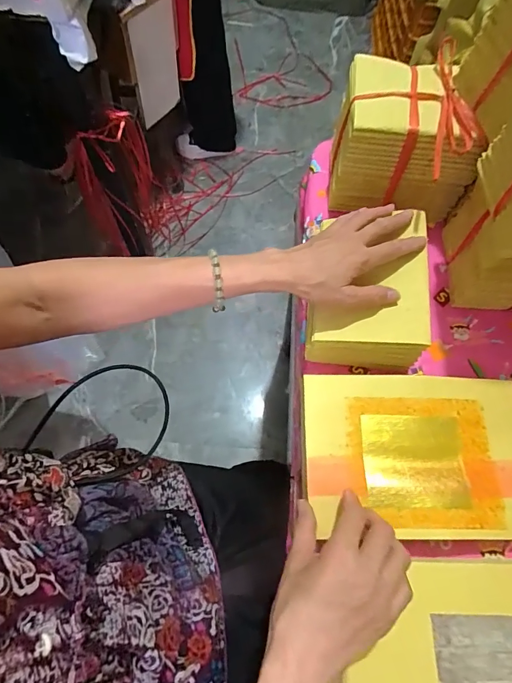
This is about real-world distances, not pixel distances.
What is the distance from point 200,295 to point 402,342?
0.208 meters

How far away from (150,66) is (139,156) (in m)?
0.236

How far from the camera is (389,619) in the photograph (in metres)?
0.298

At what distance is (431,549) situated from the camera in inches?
15.66

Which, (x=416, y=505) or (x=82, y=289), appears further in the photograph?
(x=416, y=505)

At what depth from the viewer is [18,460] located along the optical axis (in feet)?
1.231

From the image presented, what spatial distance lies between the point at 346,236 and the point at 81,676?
427mm

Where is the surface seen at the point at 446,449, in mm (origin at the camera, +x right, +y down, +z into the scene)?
(194, 110, 409)

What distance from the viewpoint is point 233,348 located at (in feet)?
4.184

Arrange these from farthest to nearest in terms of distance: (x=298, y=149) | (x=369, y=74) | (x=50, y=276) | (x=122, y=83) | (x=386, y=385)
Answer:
(x=298, y=149)
(x=122, y=83)
(x=369, y=74)
(x=386, y=385)
(x=50, y=276)

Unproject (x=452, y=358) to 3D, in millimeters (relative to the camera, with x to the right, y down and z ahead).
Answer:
(236, 21, 483)

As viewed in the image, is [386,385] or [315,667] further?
[386,385]

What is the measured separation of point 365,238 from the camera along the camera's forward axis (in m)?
0.416

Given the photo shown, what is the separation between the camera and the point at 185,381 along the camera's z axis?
1.243 m

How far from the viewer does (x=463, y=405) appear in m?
0.427

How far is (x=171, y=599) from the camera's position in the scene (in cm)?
47.5

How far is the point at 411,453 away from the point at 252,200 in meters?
1.277

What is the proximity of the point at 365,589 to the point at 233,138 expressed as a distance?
5.201 feet

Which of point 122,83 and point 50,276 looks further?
point 122,83

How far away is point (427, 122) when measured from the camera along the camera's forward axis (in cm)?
46.7

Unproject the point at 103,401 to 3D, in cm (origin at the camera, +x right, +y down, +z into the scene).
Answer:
(-46.5, 18.2, 122.9)

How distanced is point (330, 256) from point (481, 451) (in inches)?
9.98

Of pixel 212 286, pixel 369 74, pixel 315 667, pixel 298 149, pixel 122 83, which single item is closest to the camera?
pixel 315 667
